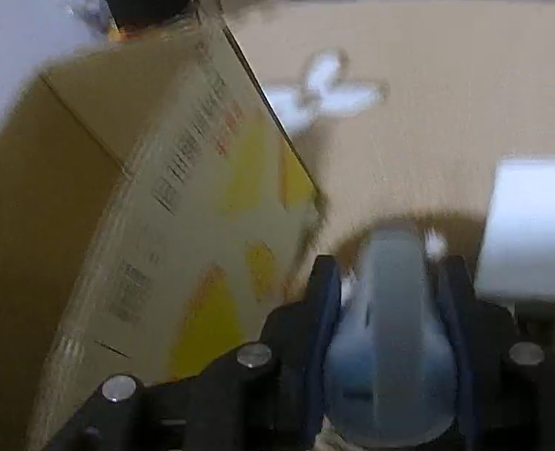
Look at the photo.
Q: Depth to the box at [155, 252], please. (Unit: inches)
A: Estimated at 5.3 inches.
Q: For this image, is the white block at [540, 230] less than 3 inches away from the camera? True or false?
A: false
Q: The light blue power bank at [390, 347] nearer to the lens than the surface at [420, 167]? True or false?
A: true
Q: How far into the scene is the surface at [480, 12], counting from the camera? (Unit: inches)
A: Maybe 11.0 inches.
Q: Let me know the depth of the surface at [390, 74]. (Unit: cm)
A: I'd estimate 27.8 centimeters.
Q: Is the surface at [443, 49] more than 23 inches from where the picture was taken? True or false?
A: false
